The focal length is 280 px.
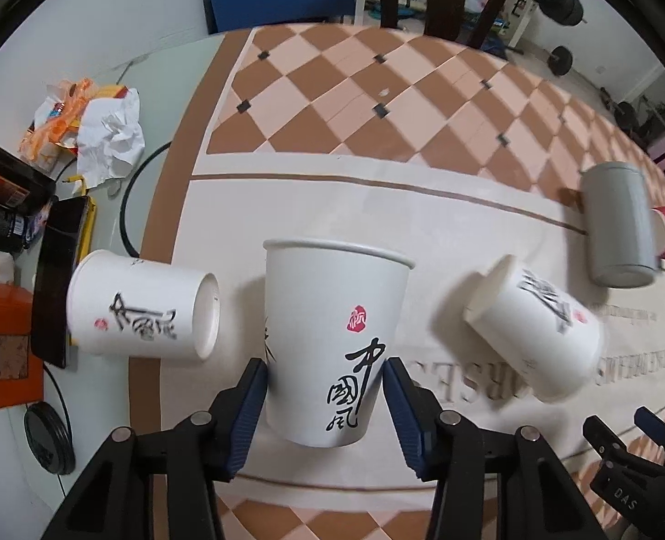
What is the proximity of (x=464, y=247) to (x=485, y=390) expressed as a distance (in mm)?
107

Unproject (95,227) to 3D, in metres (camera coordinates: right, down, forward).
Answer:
(-0.223, -0.045, 0.195)

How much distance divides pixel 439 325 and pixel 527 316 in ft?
0.21

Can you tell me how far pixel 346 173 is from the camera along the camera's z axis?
0.20 m

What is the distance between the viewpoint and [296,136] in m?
0.21

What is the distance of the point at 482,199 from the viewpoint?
0.20m

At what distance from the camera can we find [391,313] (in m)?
0.11

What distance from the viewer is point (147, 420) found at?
16.3 cm

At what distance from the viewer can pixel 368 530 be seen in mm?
148

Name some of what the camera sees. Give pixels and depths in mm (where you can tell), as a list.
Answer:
- white paper cup (335, 336): 101 mm
- black phone (58, 277)

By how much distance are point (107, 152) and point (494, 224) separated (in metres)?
0.36

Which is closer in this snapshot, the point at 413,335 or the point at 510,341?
the point at 510,341

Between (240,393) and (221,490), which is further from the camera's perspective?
(221,490)

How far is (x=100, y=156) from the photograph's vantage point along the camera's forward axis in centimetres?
19.7

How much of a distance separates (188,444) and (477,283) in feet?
0.65

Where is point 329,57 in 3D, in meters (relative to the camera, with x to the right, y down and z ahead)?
(-0.001, -0.217, 0.227)

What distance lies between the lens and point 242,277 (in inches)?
7.30

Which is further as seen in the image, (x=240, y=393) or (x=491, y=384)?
(x=491, y=384)
